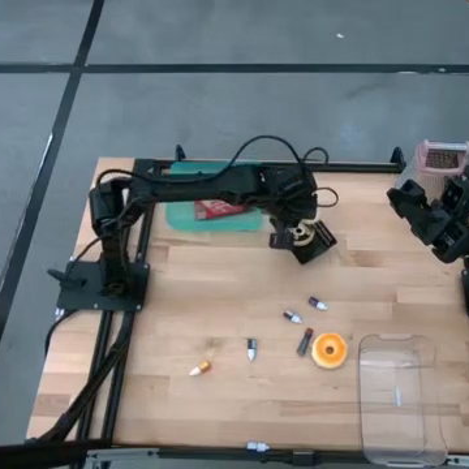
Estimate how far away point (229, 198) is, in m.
0.765
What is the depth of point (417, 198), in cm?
70.6
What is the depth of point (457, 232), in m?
0.640
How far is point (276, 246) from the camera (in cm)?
91.3
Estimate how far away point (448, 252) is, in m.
0.619
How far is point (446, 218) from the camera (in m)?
0.636
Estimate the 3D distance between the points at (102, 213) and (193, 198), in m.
0.152
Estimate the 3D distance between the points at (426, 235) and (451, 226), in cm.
6.1
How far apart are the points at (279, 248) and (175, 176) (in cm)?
28.8
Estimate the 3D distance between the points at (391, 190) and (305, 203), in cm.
24.9
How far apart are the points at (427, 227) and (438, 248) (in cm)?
3.8
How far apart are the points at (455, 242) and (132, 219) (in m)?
0.527
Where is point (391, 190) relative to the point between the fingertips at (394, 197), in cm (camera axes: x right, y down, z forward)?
0.0, -1.2, 2.0
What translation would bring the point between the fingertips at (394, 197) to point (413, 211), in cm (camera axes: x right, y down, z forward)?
2.6, 2.3, -1.7
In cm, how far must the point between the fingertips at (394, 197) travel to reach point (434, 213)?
6.7
